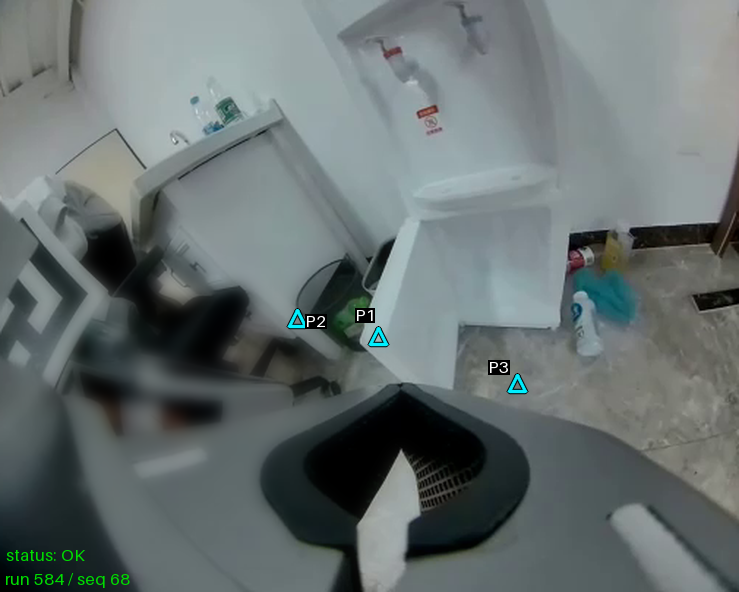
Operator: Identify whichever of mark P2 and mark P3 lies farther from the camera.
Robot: Mark P2.
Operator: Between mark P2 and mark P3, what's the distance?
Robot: Approximately 0.649 m.
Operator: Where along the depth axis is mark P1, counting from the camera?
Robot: Approximately 0.282 m.
